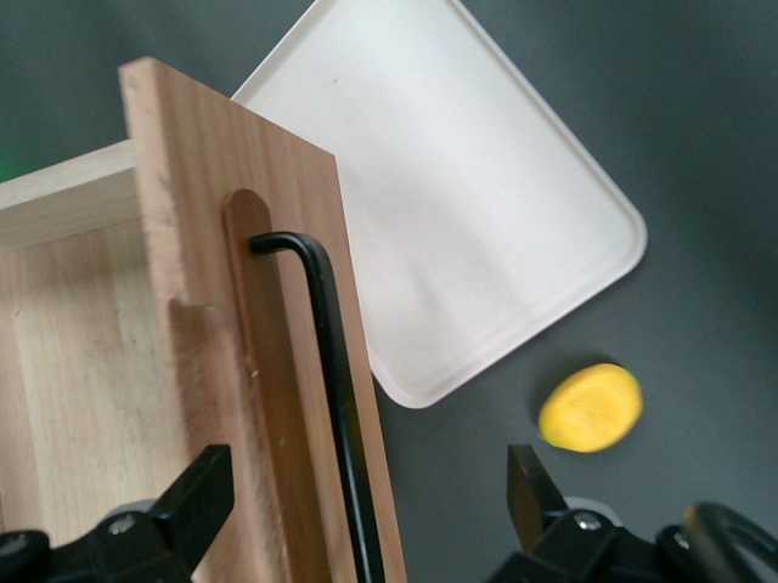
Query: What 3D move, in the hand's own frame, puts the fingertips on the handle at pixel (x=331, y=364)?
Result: Left: 14mm; up: 24mm; forward: 21mm.
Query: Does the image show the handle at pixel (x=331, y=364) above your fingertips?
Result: Yes.
